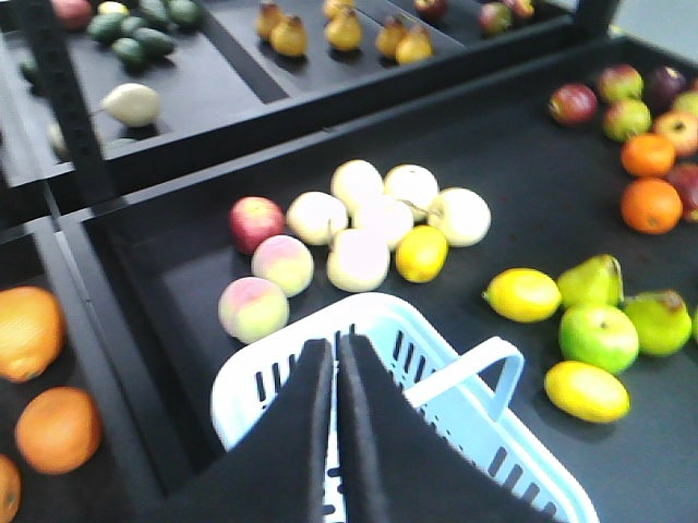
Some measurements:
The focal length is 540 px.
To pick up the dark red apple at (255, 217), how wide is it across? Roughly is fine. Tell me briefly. Best guess: 7cm.
